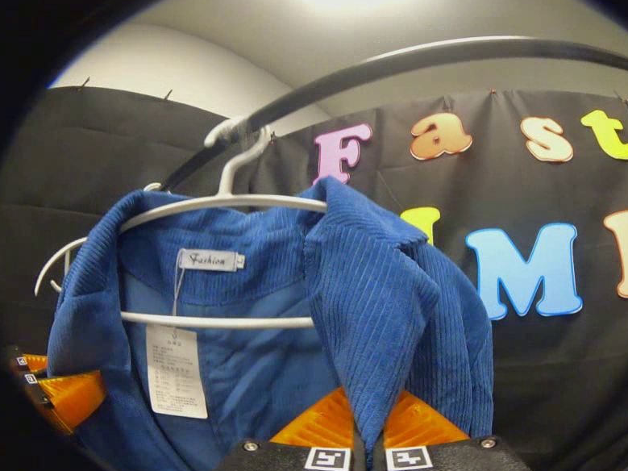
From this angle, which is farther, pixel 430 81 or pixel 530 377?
pixel 430 81

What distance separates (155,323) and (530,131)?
1074 millimetres

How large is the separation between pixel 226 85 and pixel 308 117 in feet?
3.105

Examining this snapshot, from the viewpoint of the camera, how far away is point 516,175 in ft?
1.954

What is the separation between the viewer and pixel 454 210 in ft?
2.270

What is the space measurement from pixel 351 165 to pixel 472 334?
2.953 feet

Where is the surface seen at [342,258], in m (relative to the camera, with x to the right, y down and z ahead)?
(0.014, 0.013, 0.128)

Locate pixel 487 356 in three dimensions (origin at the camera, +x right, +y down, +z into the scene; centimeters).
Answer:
(12.2, 9.9, 13.5)

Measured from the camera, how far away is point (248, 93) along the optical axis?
1852 millimetres

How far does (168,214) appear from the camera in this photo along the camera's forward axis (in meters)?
0.178

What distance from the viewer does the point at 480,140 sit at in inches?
27.25

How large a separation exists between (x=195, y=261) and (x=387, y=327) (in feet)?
0.508

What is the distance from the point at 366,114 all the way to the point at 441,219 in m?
0.642

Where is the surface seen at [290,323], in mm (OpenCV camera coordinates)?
(-18, 69, 171)

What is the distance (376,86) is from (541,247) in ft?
7.504

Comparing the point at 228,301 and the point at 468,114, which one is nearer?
the point at 228,301

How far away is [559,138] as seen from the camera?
0.513m

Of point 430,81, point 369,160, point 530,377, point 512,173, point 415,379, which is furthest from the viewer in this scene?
point 430,81

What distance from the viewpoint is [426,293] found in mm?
110

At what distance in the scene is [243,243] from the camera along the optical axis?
0.201m

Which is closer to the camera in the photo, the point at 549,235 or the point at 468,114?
the point at 549,235

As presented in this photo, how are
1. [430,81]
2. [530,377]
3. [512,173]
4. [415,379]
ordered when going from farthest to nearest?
[430,81]
[512,173]
[530,377]
[415,379]

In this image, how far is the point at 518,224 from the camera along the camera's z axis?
22.10 inches
